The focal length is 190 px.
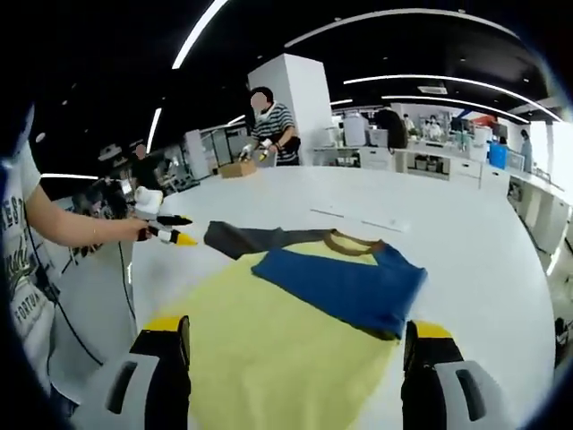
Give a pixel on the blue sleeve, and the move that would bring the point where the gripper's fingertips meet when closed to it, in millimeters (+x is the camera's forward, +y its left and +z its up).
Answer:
[349,289], offset (151, -76, -37)

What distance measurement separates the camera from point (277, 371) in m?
0.183

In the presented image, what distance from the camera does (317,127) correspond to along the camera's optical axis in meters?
2.879

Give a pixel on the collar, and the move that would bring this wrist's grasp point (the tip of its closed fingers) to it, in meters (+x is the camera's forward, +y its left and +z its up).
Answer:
[351,241], offset (0.274, -0.114, 0.032)

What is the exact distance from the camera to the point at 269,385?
0.166 metres

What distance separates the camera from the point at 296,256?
1.233ft

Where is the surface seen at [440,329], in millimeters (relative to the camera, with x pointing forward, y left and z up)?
(71, -82, -55)

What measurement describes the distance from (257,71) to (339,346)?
155.81 inches

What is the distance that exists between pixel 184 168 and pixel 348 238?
5721mm

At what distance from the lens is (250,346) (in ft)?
0.719

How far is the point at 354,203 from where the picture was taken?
1.921 ft

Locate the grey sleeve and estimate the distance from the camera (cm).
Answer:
(246, 237), 48.4 cm

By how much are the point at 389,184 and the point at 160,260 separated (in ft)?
2.919

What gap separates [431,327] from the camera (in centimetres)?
7.6

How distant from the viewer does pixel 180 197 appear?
124.3cm

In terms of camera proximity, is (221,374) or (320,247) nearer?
(221,374)

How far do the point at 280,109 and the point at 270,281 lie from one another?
5.574 ft

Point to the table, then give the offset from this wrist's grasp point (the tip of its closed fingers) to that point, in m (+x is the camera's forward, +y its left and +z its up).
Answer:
[431, 211], offset (0.329, -0.396, 0.112)

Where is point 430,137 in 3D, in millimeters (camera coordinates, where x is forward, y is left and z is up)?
(3689, -3671, 2521)

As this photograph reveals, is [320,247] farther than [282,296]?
Yes

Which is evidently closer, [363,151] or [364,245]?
[364,245]
